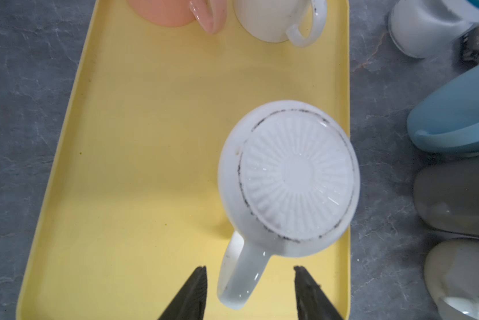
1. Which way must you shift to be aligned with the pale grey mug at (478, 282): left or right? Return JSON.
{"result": "right"}
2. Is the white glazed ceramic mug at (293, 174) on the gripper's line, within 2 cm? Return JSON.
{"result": false}
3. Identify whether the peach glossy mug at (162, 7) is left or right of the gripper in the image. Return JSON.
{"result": "left"}
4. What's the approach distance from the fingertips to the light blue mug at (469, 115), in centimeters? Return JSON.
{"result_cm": 11.2}
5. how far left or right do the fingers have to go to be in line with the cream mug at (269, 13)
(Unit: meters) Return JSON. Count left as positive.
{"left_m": -0.021}
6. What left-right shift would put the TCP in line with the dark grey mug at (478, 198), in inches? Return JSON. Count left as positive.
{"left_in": -8.0}
